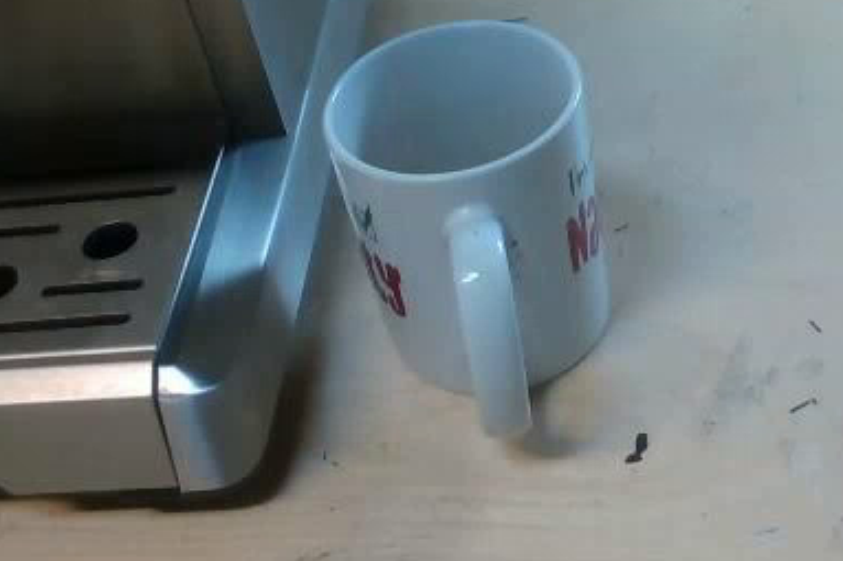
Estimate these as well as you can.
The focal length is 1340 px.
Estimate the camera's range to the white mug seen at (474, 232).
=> 389 millimetres from the camera.
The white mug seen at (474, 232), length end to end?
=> Around 121 millimetres long.
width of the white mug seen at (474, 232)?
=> That'd be about 76 millimetres.
